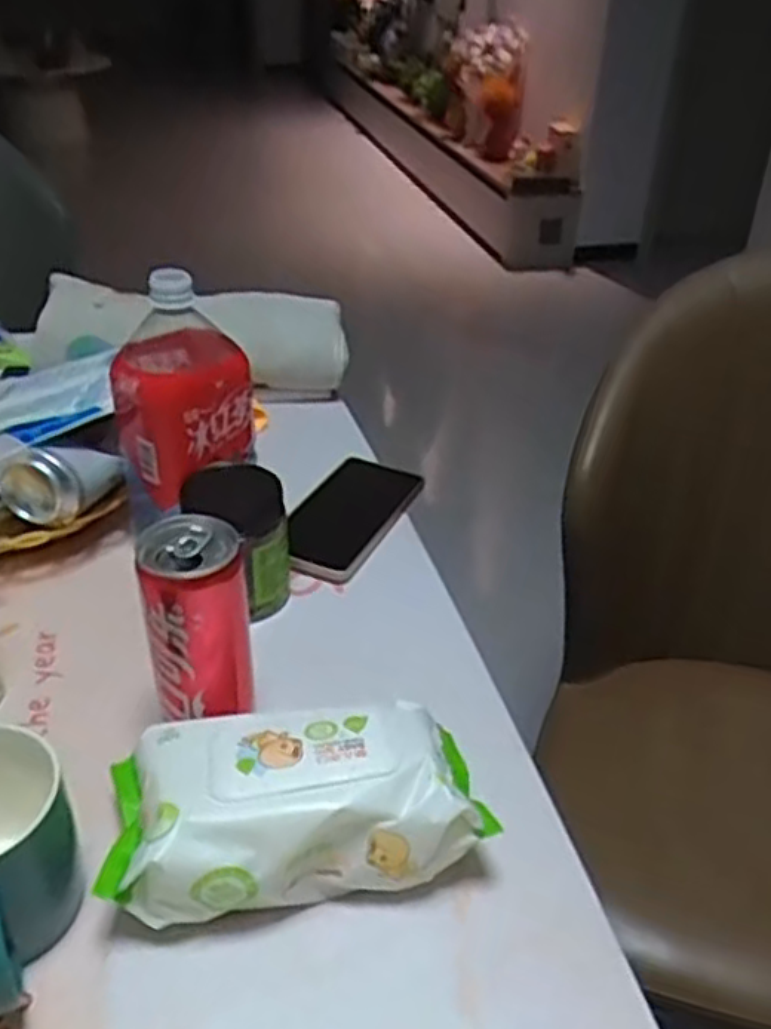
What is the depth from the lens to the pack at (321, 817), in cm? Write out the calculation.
Edge pixels: (92, 889), (500, 824)
Real size parallel to the image plane ≈ 21.6 cm
Size in the image = √((500 − 92)² + (889 − 824)²) = 413 px
Focal length ≈ 900 px
Distance from the camera = focal length × real size ÷ size in the image = 900 × 21.6 ÷ 413 = 47.1 cm
